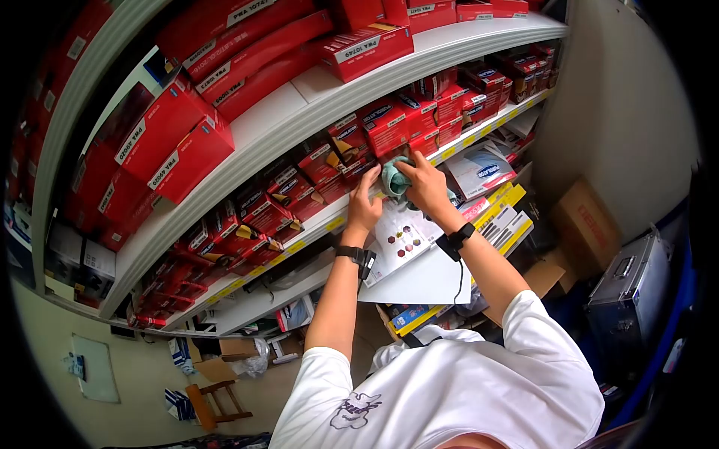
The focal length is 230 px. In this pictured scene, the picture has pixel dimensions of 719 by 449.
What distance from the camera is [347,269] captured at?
0.457 metres

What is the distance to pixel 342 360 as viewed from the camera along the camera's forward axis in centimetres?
32.3

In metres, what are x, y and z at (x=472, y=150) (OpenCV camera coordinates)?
(0.467, -0.263, 0.810)

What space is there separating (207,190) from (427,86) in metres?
0.457

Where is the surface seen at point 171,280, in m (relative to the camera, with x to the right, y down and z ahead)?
(-0.477, 0.167, 0.435)

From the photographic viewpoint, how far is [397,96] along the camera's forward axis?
0.450m

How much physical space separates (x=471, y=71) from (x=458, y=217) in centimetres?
39.6

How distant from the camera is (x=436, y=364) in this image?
1.044 feet

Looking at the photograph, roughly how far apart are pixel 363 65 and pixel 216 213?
0.404 metres

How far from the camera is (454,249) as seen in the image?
441mm

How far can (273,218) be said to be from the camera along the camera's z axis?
468 mm

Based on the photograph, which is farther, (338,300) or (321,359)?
(338,300)

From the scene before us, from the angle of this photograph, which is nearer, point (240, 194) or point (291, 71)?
point (291, 71)

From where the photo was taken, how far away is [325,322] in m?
0.382

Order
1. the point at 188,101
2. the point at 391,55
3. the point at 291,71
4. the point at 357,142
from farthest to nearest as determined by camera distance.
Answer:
the point at 357,142 → the point at 291,71 → the point at 391,55 → the point at 188,101

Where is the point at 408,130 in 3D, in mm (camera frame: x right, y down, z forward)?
(114, -182, 461)

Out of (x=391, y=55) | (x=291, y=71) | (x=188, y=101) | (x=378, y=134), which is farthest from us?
(x=378, y=134)

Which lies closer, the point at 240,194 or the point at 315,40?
the point at 315,40

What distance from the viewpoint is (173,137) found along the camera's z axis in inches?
8.99

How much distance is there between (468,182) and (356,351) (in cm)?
70.8

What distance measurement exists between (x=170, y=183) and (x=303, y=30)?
1.076 feet

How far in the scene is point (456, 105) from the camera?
17.85 inches

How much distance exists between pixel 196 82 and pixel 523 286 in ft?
2.130
